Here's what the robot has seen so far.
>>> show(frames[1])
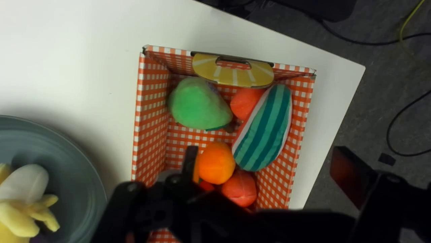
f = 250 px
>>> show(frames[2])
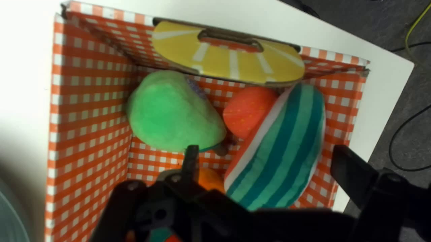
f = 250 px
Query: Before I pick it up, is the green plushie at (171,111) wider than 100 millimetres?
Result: No
